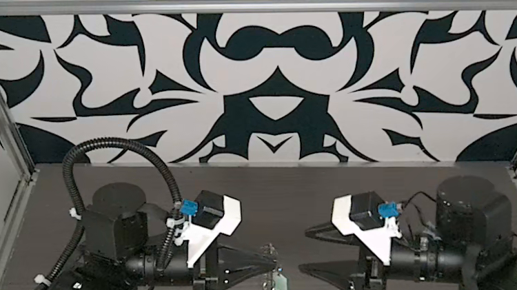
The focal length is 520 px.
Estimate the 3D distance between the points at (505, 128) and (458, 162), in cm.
13.0
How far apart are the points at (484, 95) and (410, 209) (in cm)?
70.8
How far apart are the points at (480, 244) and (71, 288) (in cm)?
42.2
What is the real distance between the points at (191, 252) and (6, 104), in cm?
76.7
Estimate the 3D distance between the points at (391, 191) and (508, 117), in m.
0.30
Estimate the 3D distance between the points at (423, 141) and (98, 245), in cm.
91.1
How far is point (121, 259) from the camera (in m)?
0.56
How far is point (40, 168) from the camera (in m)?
1.25
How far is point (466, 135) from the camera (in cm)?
121.4
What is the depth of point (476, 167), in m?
1.25
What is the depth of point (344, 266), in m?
0.58
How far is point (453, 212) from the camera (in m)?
0.52
